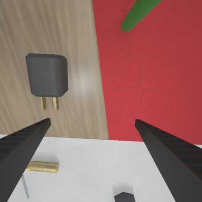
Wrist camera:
**Give me the depth of the nut at (125, 199). Answer in mm.**
166 millimetres

**Depth ordering question: the hex key at (25, 186) in front of the charger at (48, 76) relative to the camera? (Y/N)**
N

**which is nearer, point (94, 186) or point (130, 108)**
point (94, 186)

